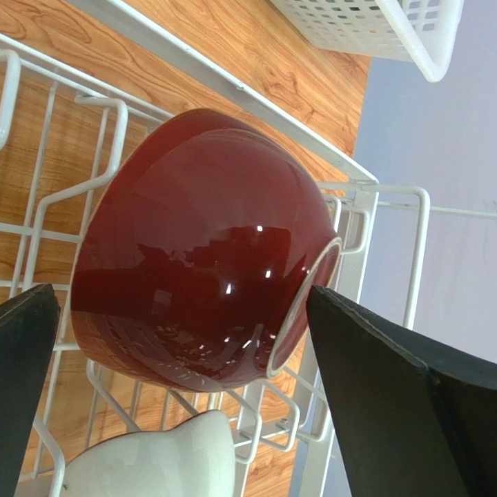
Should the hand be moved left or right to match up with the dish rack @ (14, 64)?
left
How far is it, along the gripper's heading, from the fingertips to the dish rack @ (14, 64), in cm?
3
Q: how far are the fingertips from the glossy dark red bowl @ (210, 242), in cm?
2
